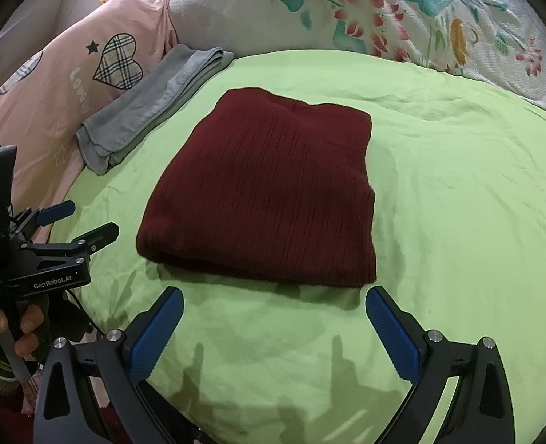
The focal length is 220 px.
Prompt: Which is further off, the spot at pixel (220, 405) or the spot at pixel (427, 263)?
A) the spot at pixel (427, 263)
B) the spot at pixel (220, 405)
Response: A

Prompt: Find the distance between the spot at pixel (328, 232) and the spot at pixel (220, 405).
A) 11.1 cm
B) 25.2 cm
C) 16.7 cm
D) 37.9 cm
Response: C

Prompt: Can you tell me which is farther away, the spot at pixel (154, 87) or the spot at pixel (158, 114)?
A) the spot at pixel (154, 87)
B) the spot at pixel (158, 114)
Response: A

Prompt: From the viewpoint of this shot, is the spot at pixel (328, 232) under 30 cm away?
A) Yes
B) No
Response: A

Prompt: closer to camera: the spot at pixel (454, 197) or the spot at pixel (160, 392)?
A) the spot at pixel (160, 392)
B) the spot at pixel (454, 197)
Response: A

